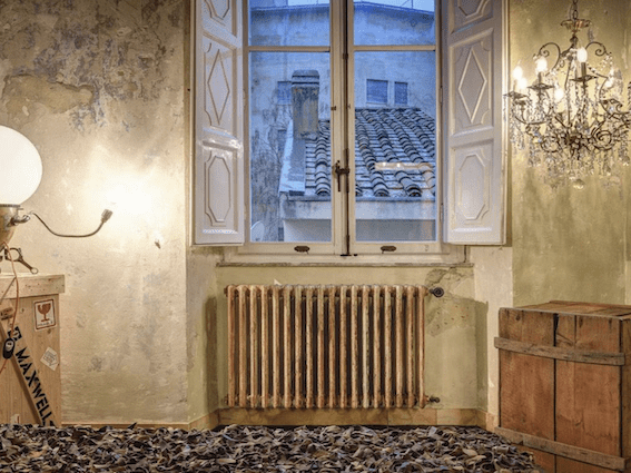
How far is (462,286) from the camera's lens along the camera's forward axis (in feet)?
12.6

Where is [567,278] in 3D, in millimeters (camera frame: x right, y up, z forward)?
(1453, -244, 3524)

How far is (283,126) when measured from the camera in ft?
13.3

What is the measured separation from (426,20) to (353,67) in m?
0.59

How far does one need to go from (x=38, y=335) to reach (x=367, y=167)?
7.38 feet

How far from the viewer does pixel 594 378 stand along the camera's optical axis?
239cm

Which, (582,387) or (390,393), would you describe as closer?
(582,387)

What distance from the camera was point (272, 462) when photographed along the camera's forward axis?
1.53 metres

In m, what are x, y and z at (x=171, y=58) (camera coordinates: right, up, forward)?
(-0.83, 1.02, 3.48)

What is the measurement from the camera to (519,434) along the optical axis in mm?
2579

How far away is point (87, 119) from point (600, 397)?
9.79 ft

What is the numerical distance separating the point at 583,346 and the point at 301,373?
1785 mm

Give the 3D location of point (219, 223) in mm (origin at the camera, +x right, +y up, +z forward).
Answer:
(-578, 81, 3651)

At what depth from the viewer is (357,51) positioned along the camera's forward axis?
405 cm

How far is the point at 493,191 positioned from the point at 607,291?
86cm

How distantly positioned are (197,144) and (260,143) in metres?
0.67

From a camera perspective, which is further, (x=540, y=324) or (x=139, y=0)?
(x=139, y=0)

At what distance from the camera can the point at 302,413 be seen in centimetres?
382

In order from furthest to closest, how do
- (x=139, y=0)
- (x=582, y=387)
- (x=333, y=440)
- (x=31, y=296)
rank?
(x=139, y=0), (x=31, y=296), (x=582, y=387), (x=333, y=440)

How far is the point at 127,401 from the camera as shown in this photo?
137 inches

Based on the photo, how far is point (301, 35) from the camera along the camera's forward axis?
4.05m

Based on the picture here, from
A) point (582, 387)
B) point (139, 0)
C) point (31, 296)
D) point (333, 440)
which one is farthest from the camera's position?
point (139, 0)

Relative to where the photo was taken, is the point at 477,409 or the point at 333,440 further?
the point at 477,409
